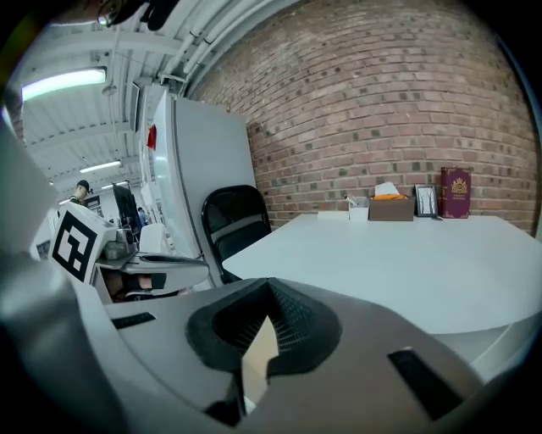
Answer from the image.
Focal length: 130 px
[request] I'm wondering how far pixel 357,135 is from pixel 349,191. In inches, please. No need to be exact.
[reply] Approximately 11 inches.
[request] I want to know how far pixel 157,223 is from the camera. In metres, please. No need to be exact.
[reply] It's roughly 0.79 metres from the lens.
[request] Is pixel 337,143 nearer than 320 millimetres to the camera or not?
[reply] no
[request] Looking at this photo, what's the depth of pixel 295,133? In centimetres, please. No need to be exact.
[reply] Somewhere near 69 centimetres.
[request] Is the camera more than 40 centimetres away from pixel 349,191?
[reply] yes
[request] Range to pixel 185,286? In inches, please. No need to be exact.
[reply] About 5 inches.
